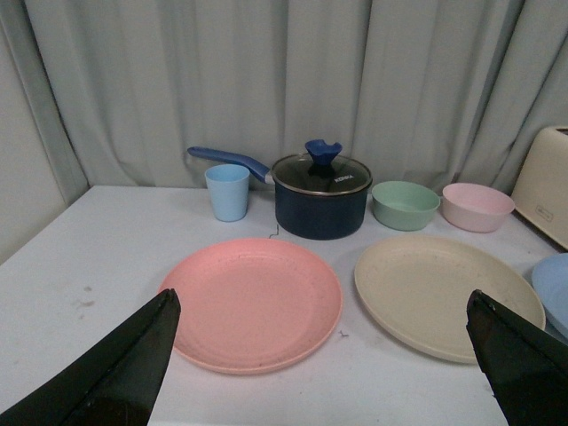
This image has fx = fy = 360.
**Scanning sideways across the image, starting from which edge, left or right, would the beige plate @ (414,280) turn up sooner?**
right

**To get the beige plate @ (414,280) out of the picture by the longest sideways route, do I slide it left or right?**
left

